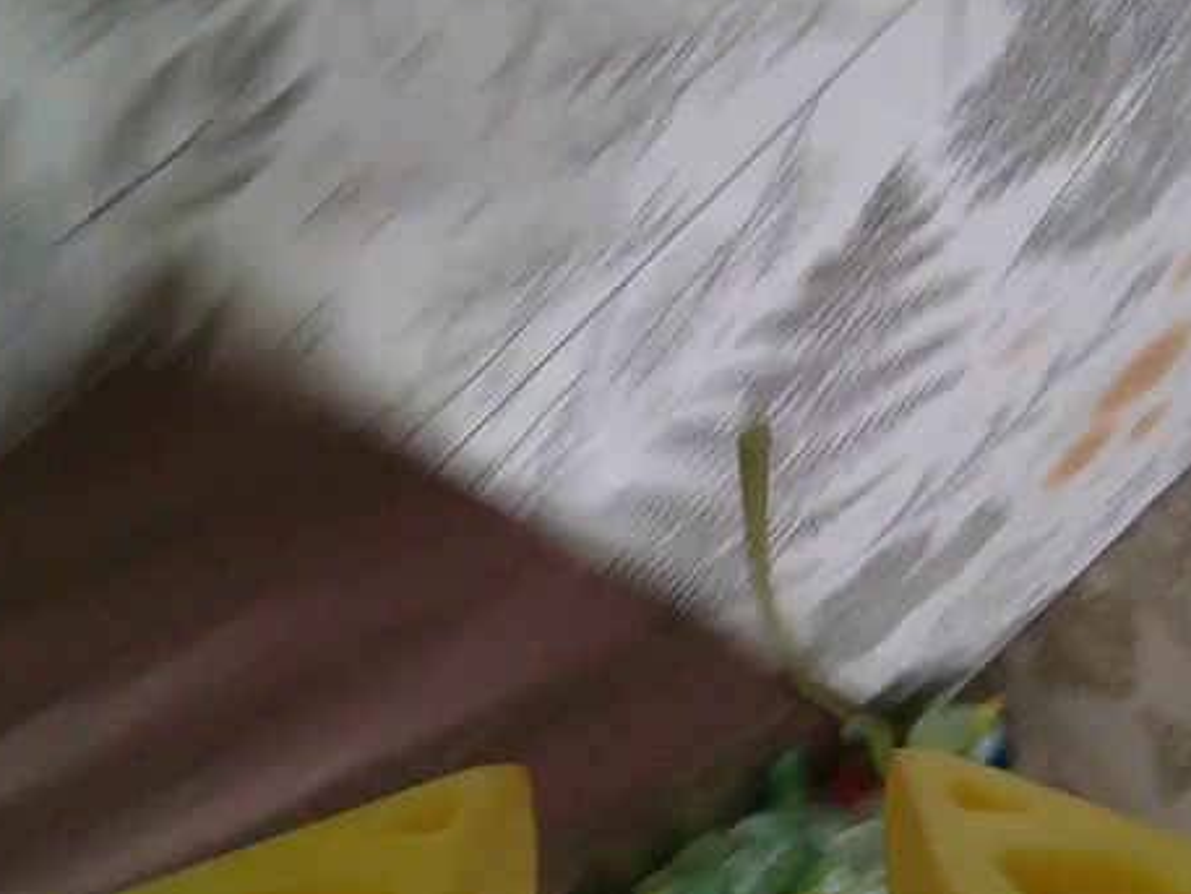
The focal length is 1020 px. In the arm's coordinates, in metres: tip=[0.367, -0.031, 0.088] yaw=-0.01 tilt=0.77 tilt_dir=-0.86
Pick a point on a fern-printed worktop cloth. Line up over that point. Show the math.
Fern-printed worktop cloth: at (960, 144)
Going straight down, the gripper lands at: (378, 306)
Offset right in the picture ≈ 0.099 m
Offset up in the picture ≈ -0.021 m (as if seen from straight overhead; perspective puts the point's pixel above the landing spot)
Picture right, in the arm's axes = (cos(yaw), sin(yaw)) = (cos(-0.01), sin(-0.01)) = (1.000, -0.010)
Picture up, in the arm's axes = (-sin(yaw), cos(yaw)) = (0.010, 1.000)
Move = offset right · picture right + offset up · picture up = 0.099 · (1.000, -0.010) + (-0.021) · (0.010, 1.000) = (0.099, -0.022) m
Target = tip + move = (0.367, -0.031) + (0.099, -0.022) = (0.466, -0.053) m
Length of the move = √(0.099² + (-0.022)²) = 0.101 m
Lined up before moving (within 0.02 m)? 0.101 ≥ 0.02, so no
